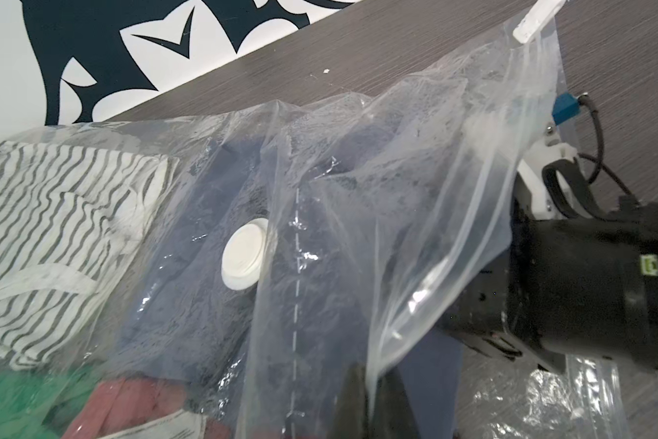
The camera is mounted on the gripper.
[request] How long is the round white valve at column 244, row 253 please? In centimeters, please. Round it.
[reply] approximately 5 centimeters
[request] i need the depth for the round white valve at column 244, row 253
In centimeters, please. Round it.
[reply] approximately 24 centimeters
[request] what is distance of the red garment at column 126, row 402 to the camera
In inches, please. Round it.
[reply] approximately 9 inches
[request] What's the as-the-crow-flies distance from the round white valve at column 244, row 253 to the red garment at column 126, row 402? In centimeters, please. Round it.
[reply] approximately 12 centimeters
